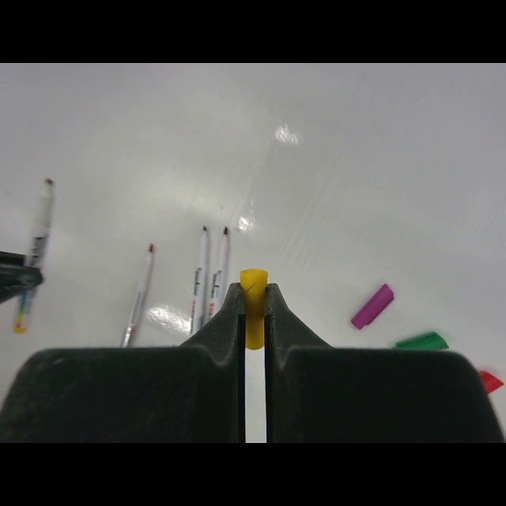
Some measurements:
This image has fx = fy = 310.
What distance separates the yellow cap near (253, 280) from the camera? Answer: 13.5 centimetres.
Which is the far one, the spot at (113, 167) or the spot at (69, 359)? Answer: The spot at (113, 167).
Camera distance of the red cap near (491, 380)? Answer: 23.3 centimetres.
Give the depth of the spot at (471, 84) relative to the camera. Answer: 23.9 centimetres.
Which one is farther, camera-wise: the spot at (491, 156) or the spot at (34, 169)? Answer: The spot at (34, 169).
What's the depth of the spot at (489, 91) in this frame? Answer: 23.6 centimetres.
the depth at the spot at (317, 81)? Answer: 26.0 centimetres.
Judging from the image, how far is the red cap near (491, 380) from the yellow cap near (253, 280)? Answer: 22.0 centimetres.
